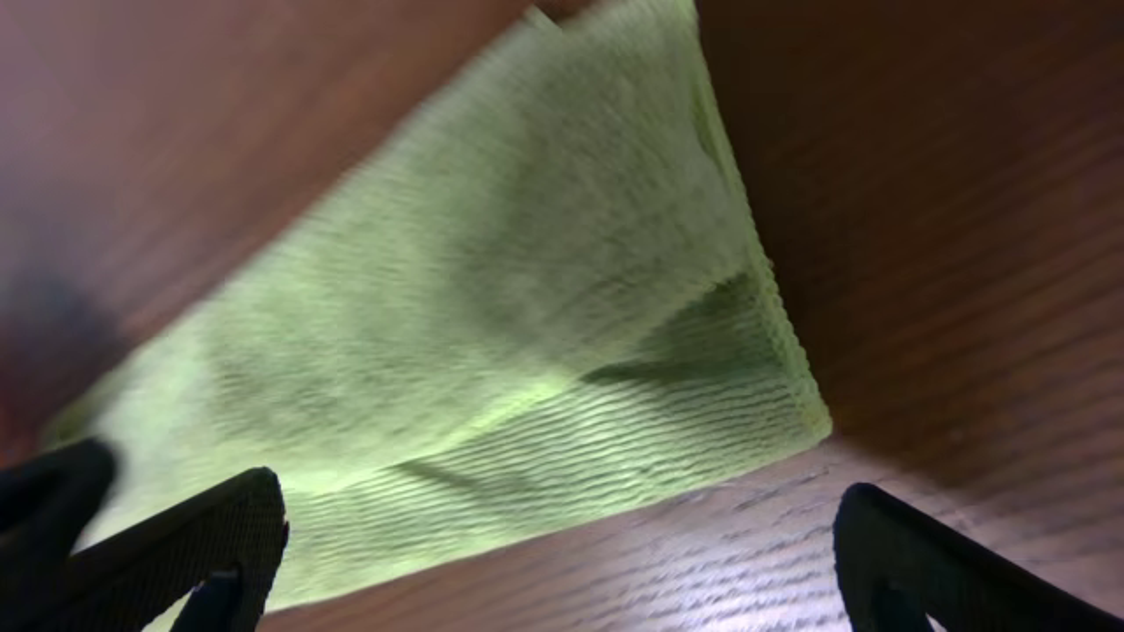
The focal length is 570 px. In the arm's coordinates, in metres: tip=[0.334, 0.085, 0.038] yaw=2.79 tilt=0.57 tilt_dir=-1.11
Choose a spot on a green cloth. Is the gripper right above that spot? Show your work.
Green cloth: pixel (497, 357)
Spot straight below the gripper: (642, 449)
Offset right in the picture: about -0.040 m
Offset up in the picture: about 0.020 m
Picture right, in the arm's axes = (cos(yaw), sin(yaw)) = (cos(2.79), sin(2.79)) = (-0.939, 0.344)
Picture up, in the arm's axes = (-sin(yaw), cos(yaw)) = (-0.344, -0.939)
Move = offset right * picture right + offset up * picture up = -0.040 * (-0.939, 0.344) + 0.020 * (-0.344, -0.939) = (0.031, -0.033) m
New position = tip + move = (0.334, 0.085) + (0.031, -0.033) = (0.365, 0.052) m
Distance to move = sqrt(0.031^2 + (-0.033)^2) = 0.045 m
Lined up (within 0.02 m)? 0.045 >= 0.02, so no
